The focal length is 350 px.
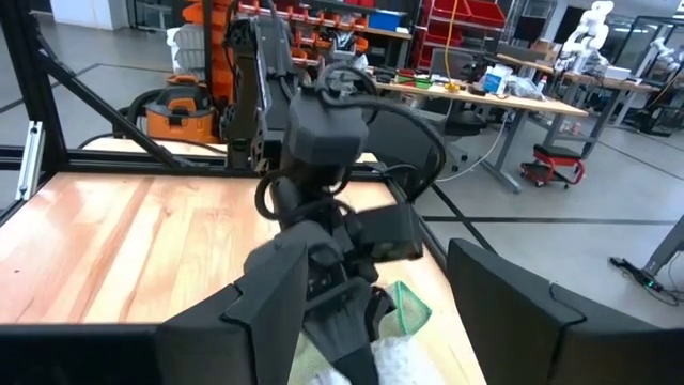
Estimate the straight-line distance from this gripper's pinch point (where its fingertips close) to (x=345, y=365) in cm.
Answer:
16.2

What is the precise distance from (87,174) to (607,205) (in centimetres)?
357.9

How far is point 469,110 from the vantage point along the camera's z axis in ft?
9.903

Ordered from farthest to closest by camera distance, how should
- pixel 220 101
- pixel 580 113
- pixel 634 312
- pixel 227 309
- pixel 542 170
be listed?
pixel 542 170 → pixel 580 113 → pixel 220 101 → pixel 634 312 → pixel 227 309

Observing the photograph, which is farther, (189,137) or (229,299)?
(189,137)

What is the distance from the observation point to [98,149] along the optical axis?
30.45 inches

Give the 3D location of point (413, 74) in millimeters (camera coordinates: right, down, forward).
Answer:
(521, -896, 2594)

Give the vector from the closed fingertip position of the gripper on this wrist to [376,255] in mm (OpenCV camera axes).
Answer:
(17, 33, 181)

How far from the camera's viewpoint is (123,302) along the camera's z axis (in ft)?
1.504

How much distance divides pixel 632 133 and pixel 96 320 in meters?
6.832

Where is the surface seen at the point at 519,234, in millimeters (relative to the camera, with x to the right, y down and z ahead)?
(1185, 276, 2316)

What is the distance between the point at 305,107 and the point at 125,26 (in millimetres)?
6743

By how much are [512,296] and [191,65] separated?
276.9 centimetres

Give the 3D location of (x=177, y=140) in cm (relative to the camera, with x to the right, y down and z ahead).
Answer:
(-42.7, -13.7, 88.8)

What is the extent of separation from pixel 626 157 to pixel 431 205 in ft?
11.267

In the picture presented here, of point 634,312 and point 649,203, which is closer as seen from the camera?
point 634,312

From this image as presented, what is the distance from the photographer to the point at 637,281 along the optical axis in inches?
80.79

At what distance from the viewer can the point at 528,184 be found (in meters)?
3.069

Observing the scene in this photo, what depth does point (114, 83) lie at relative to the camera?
3475 mm

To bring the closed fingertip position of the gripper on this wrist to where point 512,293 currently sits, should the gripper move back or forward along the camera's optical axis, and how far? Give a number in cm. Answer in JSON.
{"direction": "back", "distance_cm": 3.7}

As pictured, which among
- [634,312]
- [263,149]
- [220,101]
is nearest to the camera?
[263,149]

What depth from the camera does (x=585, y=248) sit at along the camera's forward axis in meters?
2.295

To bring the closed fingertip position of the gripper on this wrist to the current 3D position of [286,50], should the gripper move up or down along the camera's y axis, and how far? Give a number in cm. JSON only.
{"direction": "up", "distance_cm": 19.6}

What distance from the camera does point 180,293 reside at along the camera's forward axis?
0.485m

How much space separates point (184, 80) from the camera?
2.265m

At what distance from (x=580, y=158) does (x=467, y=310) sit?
360.8cm

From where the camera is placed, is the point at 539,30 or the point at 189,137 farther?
the point at 539,30
